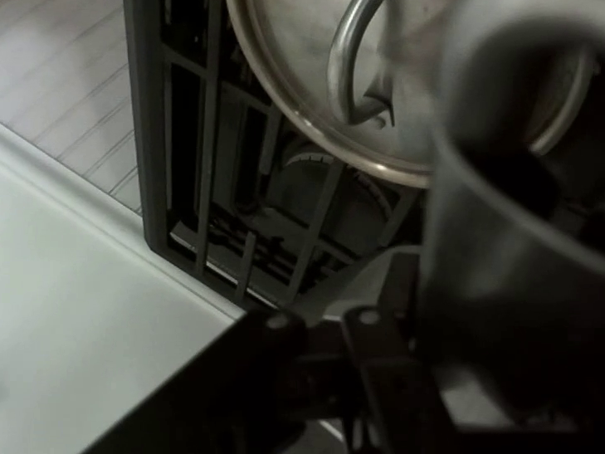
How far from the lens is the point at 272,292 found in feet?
2.045

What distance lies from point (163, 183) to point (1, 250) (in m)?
0.302

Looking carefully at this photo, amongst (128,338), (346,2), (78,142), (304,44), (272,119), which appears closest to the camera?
(346,2)

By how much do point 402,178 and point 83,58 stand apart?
71.5 centimetres

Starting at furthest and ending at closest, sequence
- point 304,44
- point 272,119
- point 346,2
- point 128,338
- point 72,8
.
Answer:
1. point 72,8
2. point 128,338
3. point 272,119
4. point 304,44
5. point 346,2

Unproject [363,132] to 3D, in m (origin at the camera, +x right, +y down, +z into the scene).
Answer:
(0.035, -0.055, 0.352)

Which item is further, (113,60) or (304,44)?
(113,60)

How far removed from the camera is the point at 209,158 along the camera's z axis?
485 millimetres

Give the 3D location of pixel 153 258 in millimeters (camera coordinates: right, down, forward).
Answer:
(-188, 40, 768)

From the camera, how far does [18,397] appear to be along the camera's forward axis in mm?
662

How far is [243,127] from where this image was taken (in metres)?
0.492

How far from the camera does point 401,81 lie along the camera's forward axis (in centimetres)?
30.8

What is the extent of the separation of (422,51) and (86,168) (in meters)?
0.634

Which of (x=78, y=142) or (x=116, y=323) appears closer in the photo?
(x=116, y=323)

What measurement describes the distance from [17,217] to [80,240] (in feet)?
0.275

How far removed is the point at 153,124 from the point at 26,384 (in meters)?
0.359

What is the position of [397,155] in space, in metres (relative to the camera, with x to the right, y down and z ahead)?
(0.056, -0.042, 0.355)

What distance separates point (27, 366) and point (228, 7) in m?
0.501

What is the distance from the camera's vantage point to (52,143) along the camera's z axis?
2.735ft

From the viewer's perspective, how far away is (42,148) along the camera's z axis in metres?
0.827

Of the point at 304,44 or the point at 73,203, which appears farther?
the point at 73,203

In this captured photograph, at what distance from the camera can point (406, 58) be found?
29.7 cm

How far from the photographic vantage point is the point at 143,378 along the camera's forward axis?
0.698m
